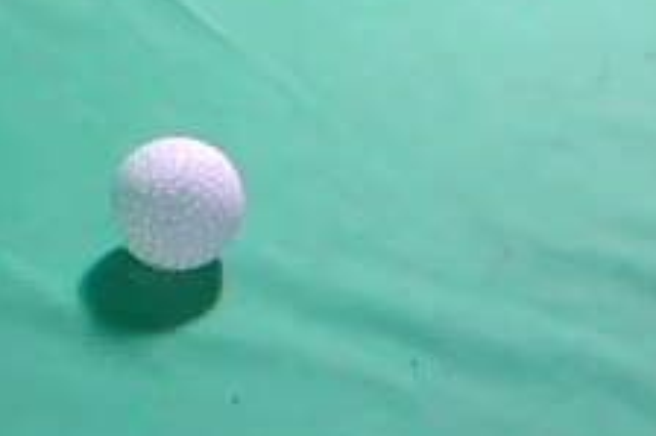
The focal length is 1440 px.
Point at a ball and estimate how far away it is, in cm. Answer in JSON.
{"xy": [177, 185], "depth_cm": 41.3}
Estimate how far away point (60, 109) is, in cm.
51.3
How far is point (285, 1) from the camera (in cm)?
58.3
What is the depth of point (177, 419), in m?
0.385
